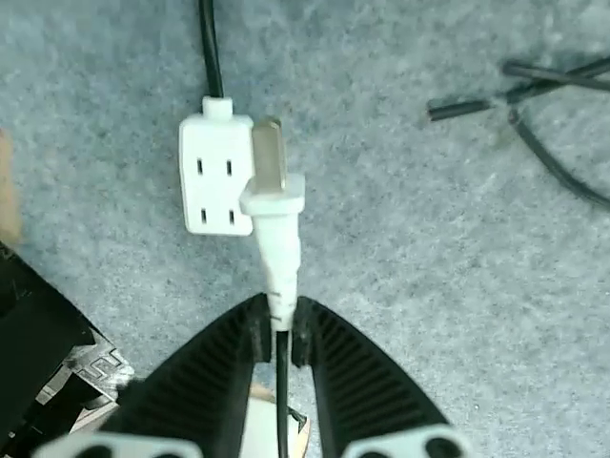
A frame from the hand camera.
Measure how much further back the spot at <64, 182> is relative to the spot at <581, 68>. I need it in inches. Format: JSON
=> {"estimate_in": 1.1}
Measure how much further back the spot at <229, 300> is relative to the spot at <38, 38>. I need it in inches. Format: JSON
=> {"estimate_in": 2.3}
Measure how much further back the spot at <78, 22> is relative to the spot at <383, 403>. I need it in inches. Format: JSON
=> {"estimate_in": 3.0}
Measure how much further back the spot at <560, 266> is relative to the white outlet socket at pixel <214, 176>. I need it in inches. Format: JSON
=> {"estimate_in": 1.5}
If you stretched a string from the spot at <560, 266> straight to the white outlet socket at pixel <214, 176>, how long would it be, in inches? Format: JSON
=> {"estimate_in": 6.7}
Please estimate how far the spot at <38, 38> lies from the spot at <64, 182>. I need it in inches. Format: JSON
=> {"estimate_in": 2.4}
